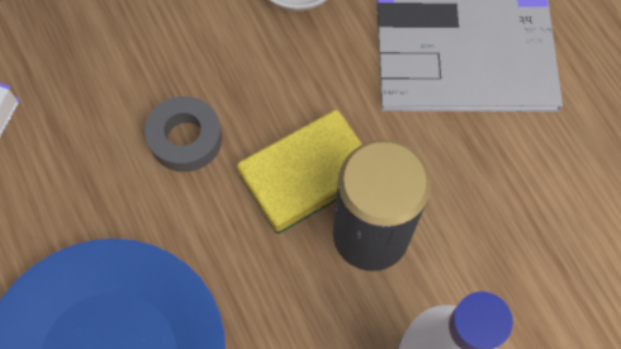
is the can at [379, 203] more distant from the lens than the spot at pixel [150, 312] No
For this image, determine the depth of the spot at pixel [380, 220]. 19.8 inches
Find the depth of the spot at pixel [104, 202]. 25.1 inches
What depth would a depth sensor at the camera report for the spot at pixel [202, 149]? 25.1 inches
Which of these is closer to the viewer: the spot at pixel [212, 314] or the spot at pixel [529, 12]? The spot at pixel [212, 314]
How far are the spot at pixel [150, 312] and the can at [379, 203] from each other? 8.6 inches
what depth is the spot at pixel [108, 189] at 25.3 inches
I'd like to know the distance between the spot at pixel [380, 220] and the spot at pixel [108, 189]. 10.4 inches
